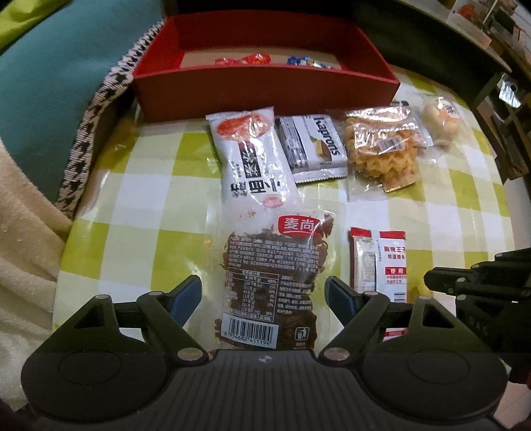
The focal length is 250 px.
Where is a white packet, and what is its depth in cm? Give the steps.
Position in the image: (257, 172)
Edges: (222, 164), (283, 151)
Apparent size = √((283 - 222)² + (164 - 151)²) = 62 px
Actual size ≈ 6.0 cm
Depth = focal length × actual size / apparent size = 250 × 6.0 / 62 = 24.2 cm
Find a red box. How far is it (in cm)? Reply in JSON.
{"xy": [172, 92], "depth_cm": 22.0}
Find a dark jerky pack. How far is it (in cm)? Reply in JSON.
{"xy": [275, 258], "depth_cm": 15.5}
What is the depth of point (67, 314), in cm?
17.5
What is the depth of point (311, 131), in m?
0.243
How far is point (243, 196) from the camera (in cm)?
21.5
